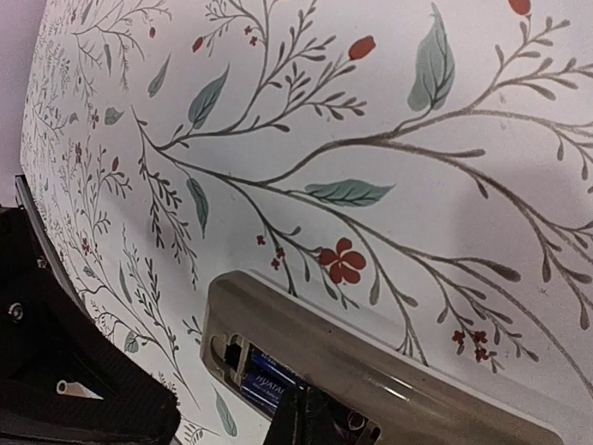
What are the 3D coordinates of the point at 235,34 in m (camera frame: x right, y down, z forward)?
(-0.025, -0.076, 0.123)

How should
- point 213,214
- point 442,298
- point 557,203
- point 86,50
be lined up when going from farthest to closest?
1. point 86,50
2. point 213,214
3. point 442,298
4. point 557,203

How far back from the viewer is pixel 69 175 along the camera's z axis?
25.8 centimetres

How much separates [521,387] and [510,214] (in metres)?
0.050

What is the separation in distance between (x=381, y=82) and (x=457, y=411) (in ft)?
0.300

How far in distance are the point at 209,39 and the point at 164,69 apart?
37 mm

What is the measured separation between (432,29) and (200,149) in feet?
0.336

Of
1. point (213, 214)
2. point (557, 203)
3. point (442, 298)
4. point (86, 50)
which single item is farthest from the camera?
point (86, 50)

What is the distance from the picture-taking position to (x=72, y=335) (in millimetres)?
86

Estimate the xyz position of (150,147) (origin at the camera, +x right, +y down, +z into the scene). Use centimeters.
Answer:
(-7.7, -3.9, 16.5)

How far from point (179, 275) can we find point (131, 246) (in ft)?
0.172

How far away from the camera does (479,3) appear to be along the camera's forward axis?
0.070 meters

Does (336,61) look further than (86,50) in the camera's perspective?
No

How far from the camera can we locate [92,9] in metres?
0.220

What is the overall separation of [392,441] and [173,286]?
12.8 cm

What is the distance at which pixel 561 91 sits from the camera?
62 mm

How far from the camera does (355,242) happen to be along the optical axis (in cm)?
10.2

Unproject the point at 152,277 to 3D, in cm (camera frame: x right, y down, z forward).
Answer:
(-8.1, 3.1, 17.8)

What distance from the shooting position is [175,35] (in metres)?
0.147

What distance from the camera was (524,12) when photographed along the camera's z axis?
2.50 inches

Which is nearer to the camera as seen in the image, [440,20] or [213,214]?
[440,20]

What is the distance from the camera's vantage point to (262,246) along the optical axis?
0.125 metres

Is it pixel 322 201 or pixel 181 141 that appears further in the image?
pixel 181 141
